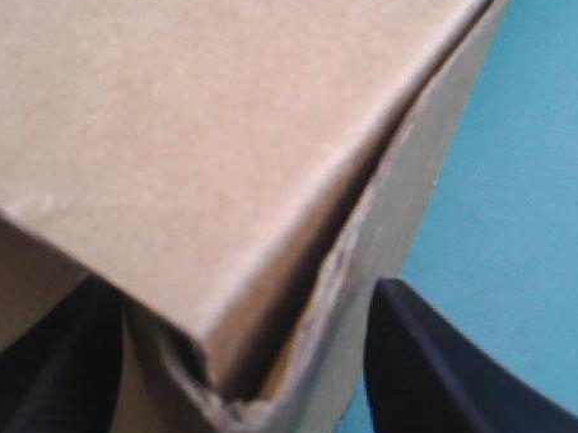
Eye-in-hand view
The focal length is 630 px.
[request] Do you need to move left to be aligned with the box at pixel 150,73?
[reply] Yes
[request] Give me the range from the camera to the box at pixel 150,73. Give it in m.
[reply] Approx. 0.102 meters
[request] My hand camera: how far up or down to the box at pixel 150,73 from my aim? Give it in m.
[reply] Up by 0.050 meters
